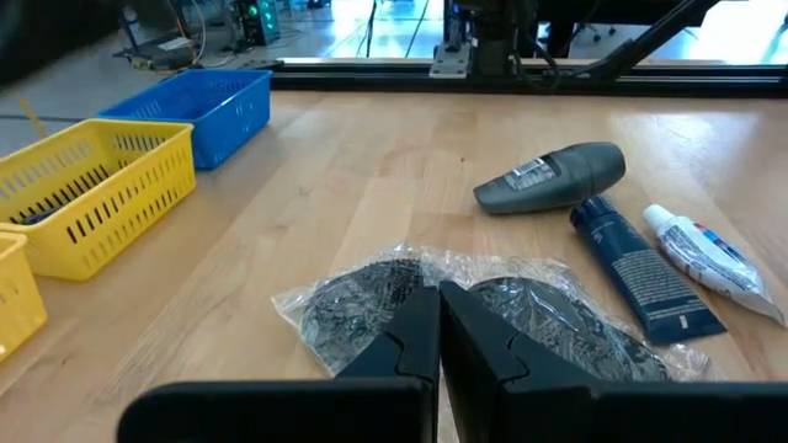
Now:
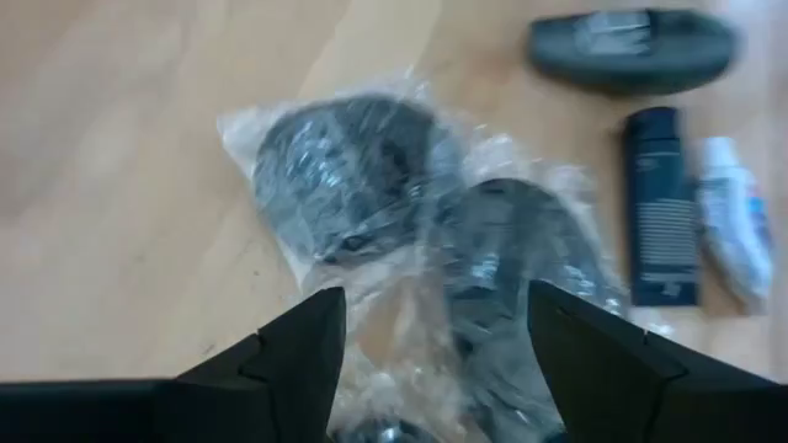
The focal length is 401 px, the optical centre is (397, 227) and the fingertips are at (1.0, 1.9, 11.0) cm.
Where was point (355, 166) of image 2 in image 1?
[371, 301]
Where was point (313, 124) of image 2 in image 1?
[338, 286]
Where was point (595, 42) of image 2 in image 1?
[520, 181]
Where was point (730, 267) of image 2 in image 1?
[724, 287]
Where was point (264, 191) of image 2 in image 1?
[310, 332]
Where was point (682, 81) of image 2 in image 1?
[595, 181]
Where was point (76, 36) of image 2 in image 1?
[186, 285]
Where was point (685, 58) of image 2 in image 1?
[584, 167]
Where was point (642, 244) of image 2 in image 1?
[632, 291]
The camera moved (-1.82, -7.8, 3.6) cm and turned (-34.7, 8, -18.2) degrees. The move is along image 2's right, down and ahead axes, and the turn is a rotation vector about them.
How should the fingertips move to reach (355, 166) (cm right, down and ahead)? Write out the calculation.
In image 1: (371, 301)
Lens distortion: small
Corrected for the turn = (371, 301) rotated by (34.7, -8, 18.2) degrees = (326, 25)
Parallax in y = 25 - 166 = -141 px
Pixels from centre = 25 - 227 = -202 px
Depth = (focal length * move down - pixels from centre * move ahead) / parallax = (401 * (-7.8) - (-202) * 3.6) / (-141) = (-3127.8 - (-727.2)) / (-141) = -2400.6 / (-141) = 17.0 cm
Right of the camera = (x - centre x) * depth / focal length = (355 - 397) * 17.0 / 401 = -1.8 cm
Down from the camera = (y - centre y) * depth / focal length = (166 - 227) * 17.0 / 401 = -2.6 cm
From the fingertips = (right, down, depth) - fingertips = (-1.8, -2.6, 17.0) - (1.0, 1.9, 11.0) = (-2.8, -4.5, 6.0) cm
Between the fingers? no
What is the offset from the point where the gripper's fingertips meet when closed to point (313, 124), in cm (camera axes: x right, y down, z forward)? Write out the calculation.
In image 1: (338, 286)
Lens distortion: small
Corrected for the turn = (338, 286) rotated by (34.7, -8, 18.2) degrees = (293, -7)
Parallax in y = -7 - 124 = -131 px
Pixels from centre = -7 - 227 = -234 px
Depth = (focal length * move down - pixels from centre * move ahead) / parallax = (401 * (-7.8) - (-234) * 3.6) / (-131) = (-3127.8 - (-842.4)) / (-131) = -2285.4 / (-131) = 17.4 cm
Right of the camera = (x - centre x) * depth / focal length = (313 - 397) * 17.4 / 401 = -3.6 cm
Down from the camera = (y - centre y) * depth / focal length = (124 - 227) * 17.4 / 401 = -4.5 cm
From the fingertips = (right, down, depth) - fingertips = (-3.6, -4.5, 17.4) - (1.0, 1.9, 11.0) = (-4.6, -6.4, 6.4) cm
Between the fingers? no
